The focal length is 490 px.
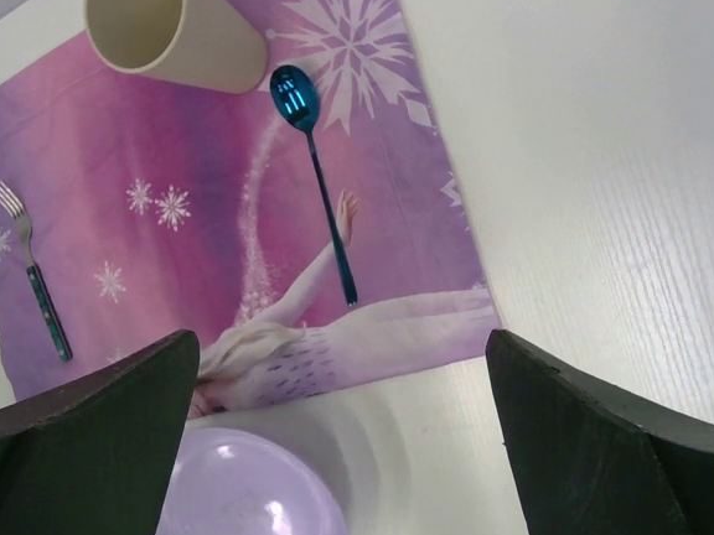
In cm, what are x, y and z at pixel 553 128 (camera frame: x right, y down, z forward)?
(14.5, -10.3, 35.7)

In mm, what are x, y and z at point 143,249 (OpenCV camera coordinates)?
(-216, -18, 487)

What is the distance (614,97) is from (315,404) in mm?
347

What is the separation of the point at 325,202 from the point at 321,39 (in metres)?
0.137

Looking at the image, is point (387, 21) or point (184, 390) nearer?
point (184, 390)

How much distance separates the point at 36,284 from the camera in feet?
1.793

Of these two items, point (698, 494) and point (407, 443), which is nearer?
point (698, 494)

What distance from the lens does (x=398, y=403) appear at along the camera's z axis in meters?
0.420

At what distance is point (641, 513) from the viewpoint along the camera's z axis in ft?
0.238

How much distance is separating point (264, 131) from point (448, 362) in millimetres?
256

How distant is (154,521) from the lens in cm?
11.3

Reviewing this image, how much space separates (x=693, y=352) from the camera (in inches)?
13.44

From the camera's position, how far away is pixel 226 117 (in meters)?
0.445

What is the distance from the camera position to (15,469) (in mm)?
67

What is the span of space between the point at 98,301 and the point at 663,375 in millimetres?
528

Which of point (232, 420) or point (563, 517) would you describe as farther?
point (232, 420)

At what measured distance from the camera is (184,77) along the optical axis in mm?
357

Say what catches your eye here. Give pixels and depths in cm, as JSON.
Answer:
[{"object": "placemat", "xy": [205, 155], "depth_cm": 45.6}, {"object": "plate", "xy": [248, 509], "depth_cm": 46.1}]
